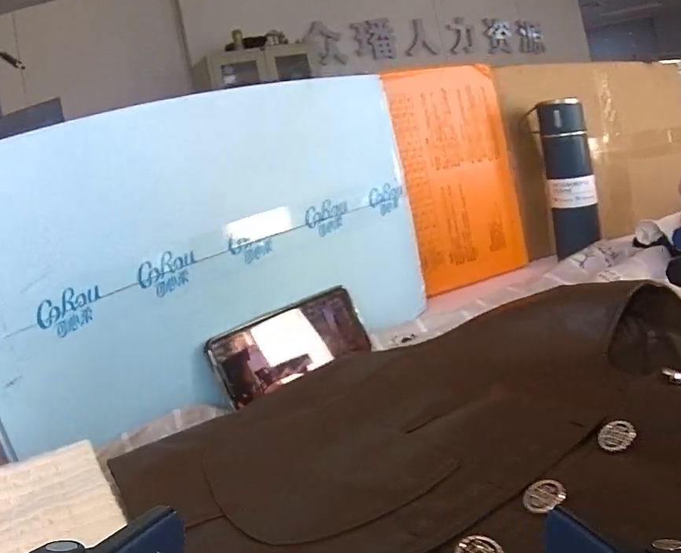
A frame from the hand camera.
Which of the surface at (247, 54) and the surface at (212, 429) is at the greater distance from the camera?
the surface at (247, 54)

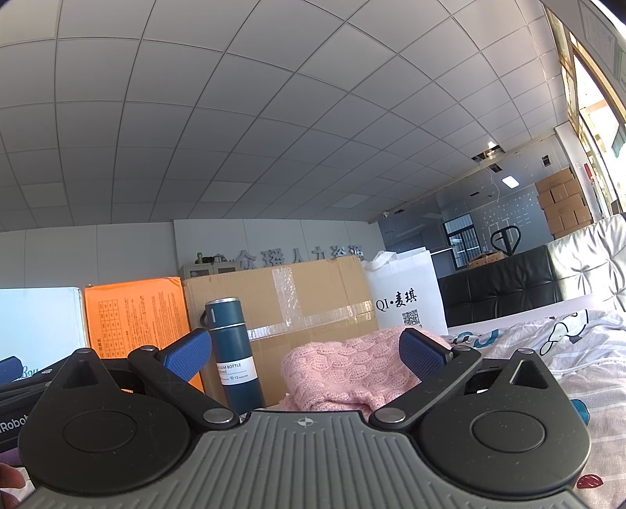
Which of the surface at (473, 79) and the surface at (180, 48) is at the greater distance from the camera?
the surface at (473, 79)

